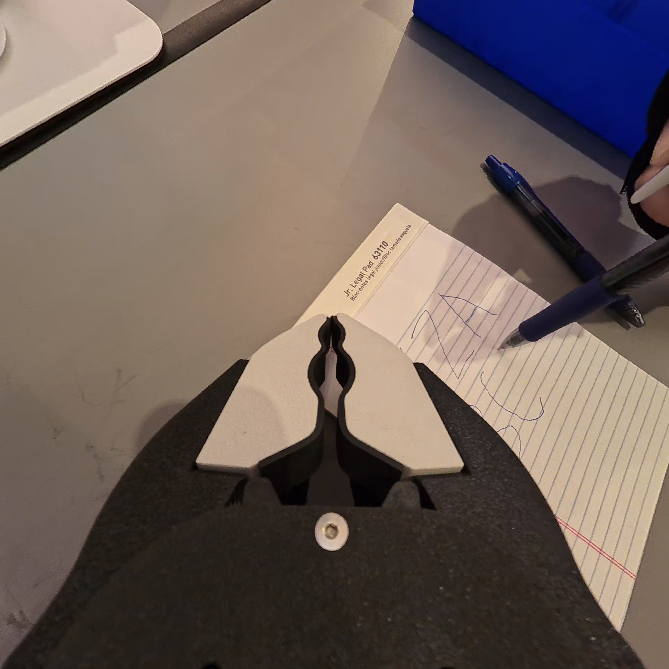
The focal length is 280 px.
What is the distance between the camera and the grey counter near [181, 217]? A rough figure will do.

It's 160 millimetres away.

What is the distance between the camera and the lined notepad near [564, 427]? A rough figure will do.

It's 153 millimetres away.

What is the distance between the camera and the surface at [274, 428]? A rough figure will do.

It's 72 millimetres away.

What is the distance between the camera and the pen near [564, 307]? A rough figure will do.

It's 118 millimetres away.

